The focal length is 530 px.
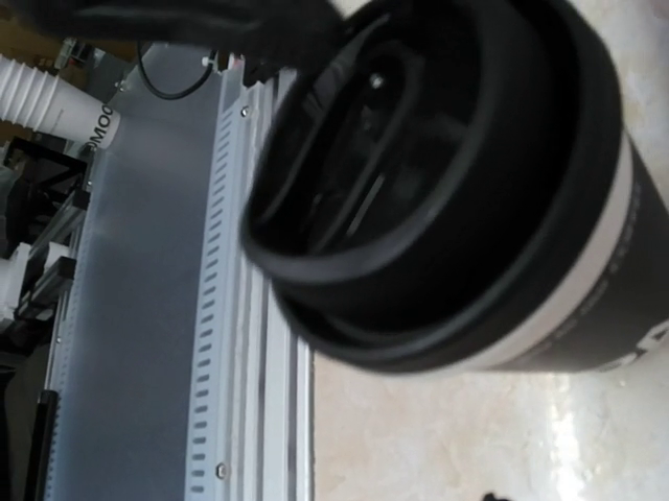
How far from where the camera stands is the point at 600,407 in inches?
6.58

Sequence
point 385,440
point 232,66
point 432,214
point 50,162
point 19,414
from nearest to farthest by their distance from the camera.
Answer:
point 432,214 < point 385,440 < point 232,66 < point 19,414 < point 50,162

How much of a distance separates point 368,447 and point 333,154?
170 millimetres

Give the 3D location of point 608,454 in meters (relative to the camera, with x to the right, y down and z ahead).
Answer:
(0.094, 0.068, 0.160)

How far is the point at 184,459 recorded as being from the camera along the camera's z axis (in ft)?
1.16

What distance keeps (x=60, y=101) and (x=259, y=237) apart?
72.4 centimetres

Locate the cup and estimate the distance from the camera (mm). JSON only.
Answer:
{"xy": [470, 198], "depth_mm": 77}

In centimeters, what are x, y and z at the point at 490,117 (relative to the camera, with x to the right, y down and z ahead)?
(2.3, -1.9, 7.5)

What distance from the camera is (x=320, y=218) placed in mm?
111

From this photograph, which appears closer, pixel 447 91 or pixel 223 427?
pixel 447 91

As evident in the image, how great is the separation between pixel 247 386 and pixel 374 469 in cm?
11.7

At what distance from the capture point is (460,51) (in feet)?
0.30

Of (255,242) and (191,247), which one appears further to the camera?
(191,247)

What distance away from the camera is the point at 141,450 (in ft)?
1.33

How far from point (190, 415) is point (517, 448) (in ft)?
0.81

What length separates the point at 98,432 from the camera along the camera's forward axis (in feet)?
1.61

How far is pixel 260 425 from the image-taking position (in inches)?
11.93

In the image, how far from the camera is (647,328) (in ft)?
0.42
